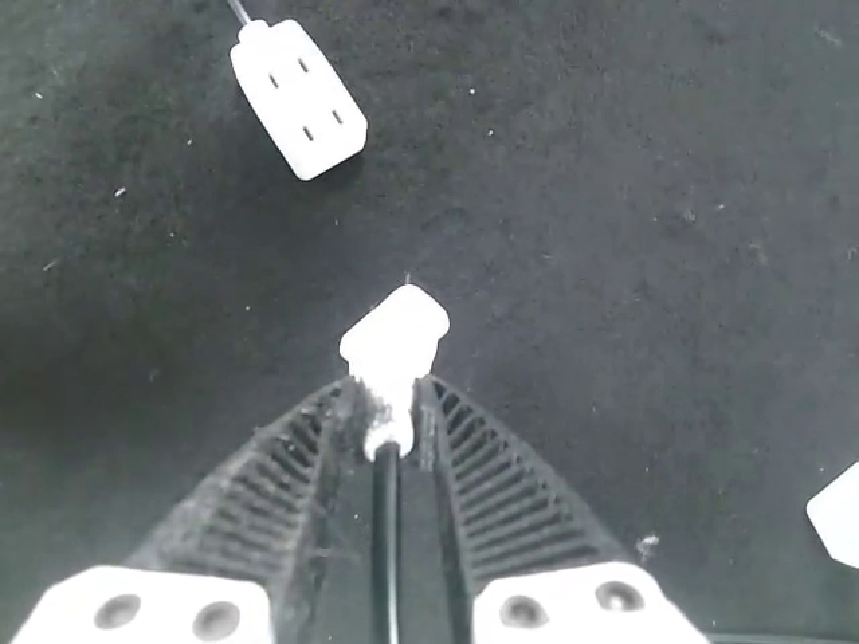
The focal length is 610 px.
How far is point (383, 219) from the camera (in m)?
0.24
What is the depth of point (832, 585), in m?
0.26
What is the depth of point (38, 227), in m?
0.21
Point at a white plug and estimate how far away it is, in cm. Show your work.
Location: (314, 121)
Edges: (259, 116), (332, 68)
Size in pixels = √((332 - 259)² + (116 - 68)²) = 87 px
Real size ≈ 3.1 cm
Distance = focal length × real size / size in pixels = 610 × 3.1 / 87 = 21.7 cm
